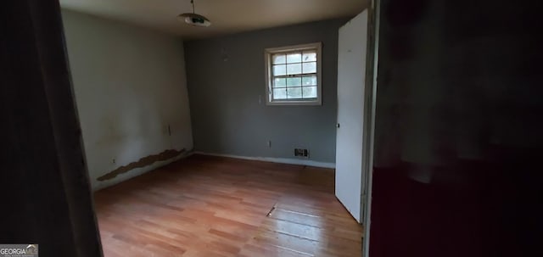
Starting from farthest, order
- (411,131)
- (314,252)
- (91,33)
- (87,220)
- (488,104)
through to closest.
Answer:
(91,33) > (314,252) > (411,131) > (488,104) > (87,220)

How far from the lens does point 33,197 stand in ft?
1.06

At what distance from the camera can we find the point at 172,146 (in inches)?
165

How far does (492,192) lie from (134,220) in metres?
2.68

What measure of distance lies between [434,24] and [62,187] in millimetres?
1058

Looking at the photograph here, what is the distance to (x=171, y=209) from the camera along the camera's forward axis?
2490mm

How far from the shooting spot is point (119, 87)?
3242mm

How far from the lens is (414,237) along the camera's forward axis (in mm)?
909

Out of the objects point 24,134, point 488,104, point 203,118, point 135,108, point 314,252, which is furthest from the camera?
point 203,118

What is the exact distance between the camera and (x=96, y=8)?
2.65 meters

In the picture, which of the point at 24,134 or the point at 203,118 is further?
the point at 203,118

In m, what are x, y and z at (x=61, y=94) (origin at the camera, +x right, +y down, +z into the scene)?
(-0.33, -0.05, 0.36)

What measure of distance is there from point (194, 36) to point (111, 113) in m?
1.84

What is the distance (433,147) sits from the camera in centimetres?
83

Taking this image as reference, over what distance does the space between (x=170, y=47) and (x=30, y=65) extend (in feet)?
13.7

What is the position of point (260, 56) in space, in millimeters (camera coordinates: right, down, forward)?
(-173, -1178, 3785)

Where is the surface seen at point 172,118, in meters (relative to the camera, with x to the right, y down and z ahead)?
(-1.77, -0.18, 4.14)

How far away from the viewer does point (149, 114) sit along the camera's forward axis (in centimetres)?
372

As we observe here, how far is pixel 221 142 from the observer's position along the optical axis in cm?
441

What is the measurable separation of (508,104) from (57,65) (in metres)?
1.10

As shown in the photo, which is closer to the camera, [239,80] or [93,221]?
[93,221]

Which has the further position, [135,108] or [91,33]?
[135,108]

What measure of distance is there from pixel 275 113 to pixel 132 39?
239 centimetres
